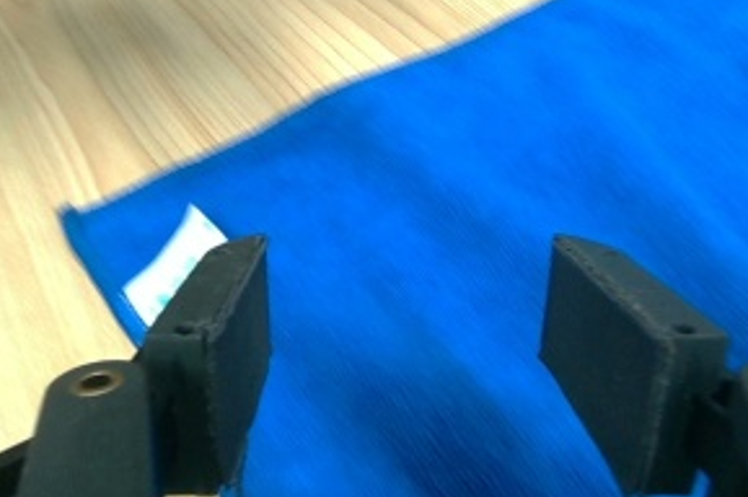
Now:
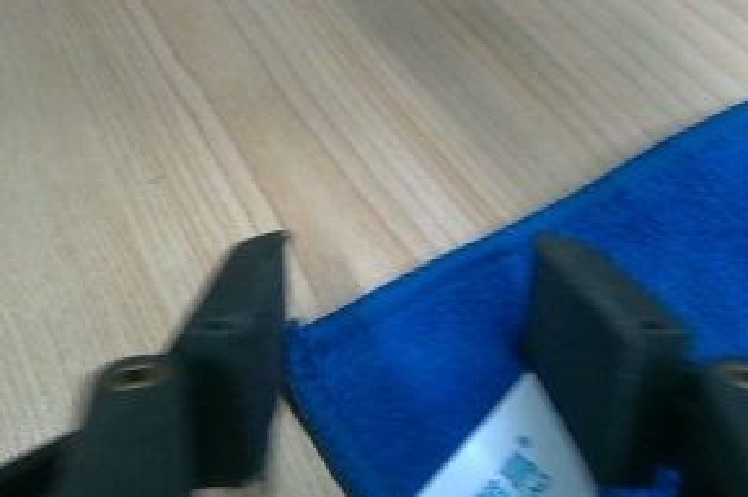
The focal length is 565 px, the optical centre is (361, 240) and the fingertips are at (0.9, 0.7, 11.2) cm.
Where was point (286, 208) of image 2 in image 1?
[95, 157]
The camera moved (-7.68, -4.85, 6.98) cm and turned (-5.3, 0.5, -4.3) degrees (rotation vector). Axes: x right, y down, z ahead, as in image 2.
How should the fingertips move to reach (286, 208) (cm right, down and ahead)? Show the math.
In image 1: (95, 157)
Lens distortion: small
Corrected for the turn = (95, 157) rotated by (5.3, -0.5, 4.3) degrees = (93, 82)
Parallax in x = 93 - 286 = -193 px
Pixels from centre = 93 - 361 = -268 px
Depth = (focal length · move right - pixels from centre · move ahead) / parallax = (565 · (-7.68) - (-268) · 6.98) / (-193) = (-4339.2 - (-1870.64)) / (-193) = -2468.56 / (-193) = 12.8 cm
Right of the camera = (x - centre x) · depth / focal length = (286 - 361) · 12.8 / 565 = -1.7 cm
Down from the camera = (y - centre y) · depth / focal length = (208 - 240) · 12.8 / 565 = -0.7 cm
Offset = (right, down, depth) - fingertips = (-1.7, -0.7, 12.8) - (0.9, 0.7, 11.2) = (-2.6, -1.4, 1.6) cm
Between the fingers? no
